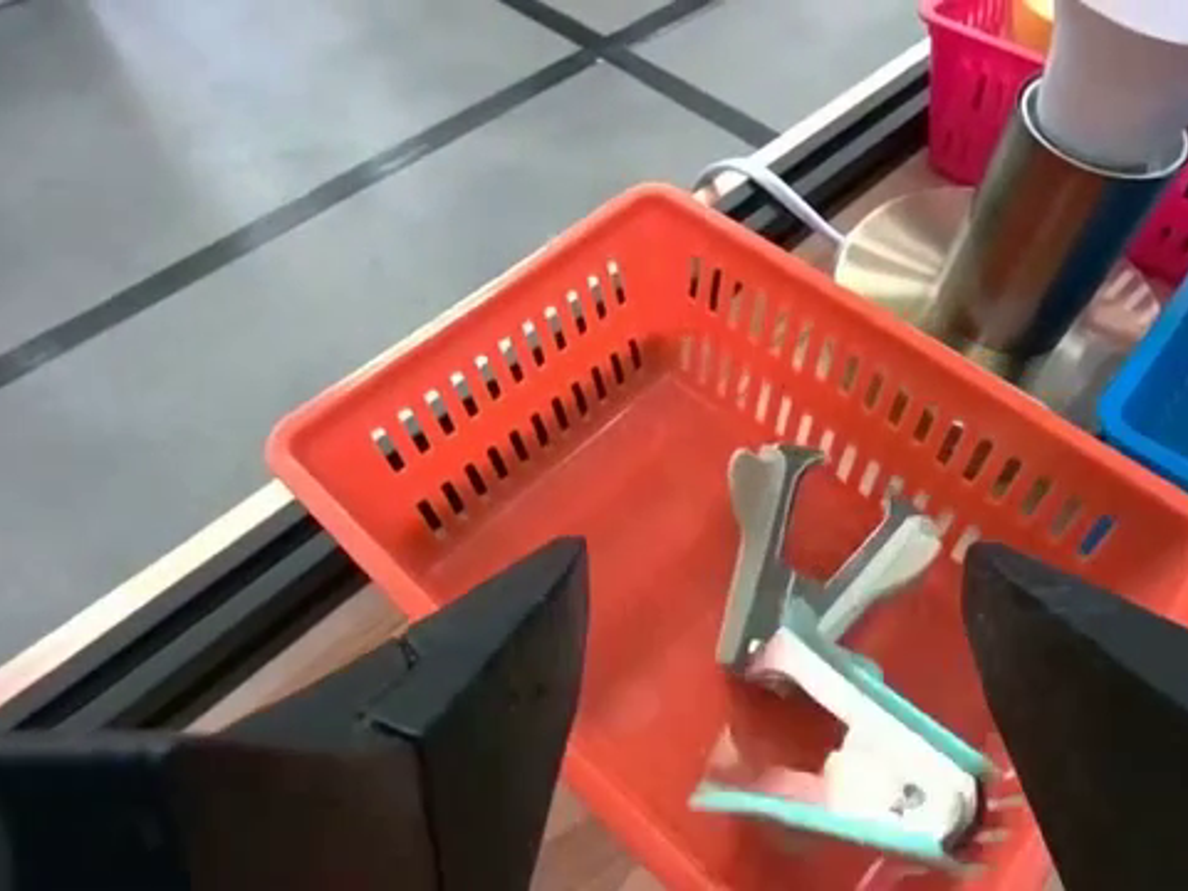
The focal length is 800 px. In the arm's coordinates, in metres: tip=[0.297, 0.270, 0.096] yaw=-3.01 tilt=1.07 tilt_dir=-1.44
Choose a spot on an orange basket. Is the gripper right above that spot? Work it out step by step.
Orange basket: at (664, 347)
Going straight down, the gripper lands at: (761, 771)
Gap right in the picture: about -0.024 m
Gap up in the picture: about 0.117 m
Picture right, in the arm's axes = (cos(yaw), sin(yaw)) = (cos(-3.01), sin(-3.01)) = (-0.991, -0.131)
Picture up, in the arm's axes = (-sin(yaw), cos(yaw)) = (0.131, -0.991)
Move = gap right * picture right + gap up * picture up = -0.024 * (-0.991, -0.131) + 0.117 * (0.131, -0.991) = (0.039, -0.113) m
Goal = tip + move = (0.297, 0.270) + (0.039, -0.113) = (0.336, 0.157) m
Distance to move = sqrt(0.039^2 + (-0.113)^2) = 0.120 m
Lined up (within 0.02 m)? 0.120 >= 0.02, so no
